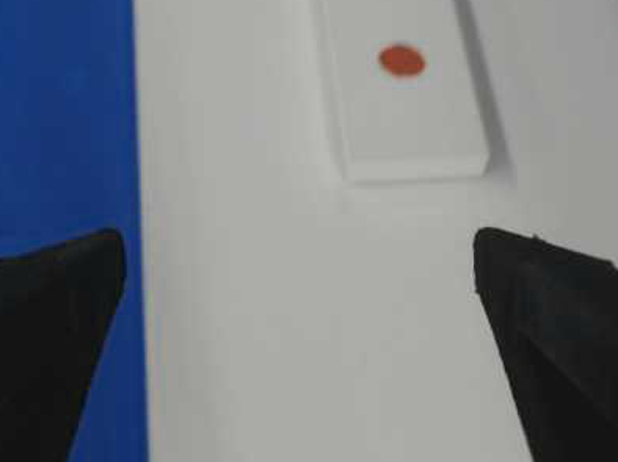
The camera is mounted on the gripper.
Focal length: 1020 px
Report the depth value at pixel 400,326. 0.386 m
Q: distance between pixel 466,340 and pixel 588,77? 0.142 m
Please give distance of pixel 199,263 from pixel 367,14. 0.140 m
